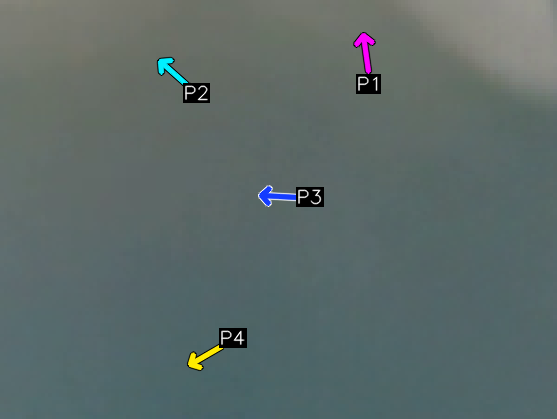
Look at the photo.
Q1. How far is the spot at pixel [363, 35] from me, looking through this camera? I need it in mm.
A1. 83

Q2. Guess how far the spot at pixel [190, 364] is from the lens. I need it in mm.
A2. 65

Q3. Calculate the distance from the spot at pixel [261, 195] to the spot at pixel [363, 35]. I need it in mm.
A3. 24

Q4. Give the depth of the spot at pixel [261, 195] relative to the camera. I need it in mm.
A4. 73

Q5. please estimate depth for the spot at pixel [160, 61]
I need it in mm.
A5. 79

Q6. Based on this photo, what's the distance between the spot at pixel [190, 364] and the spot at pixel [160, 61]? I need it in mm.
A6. 34

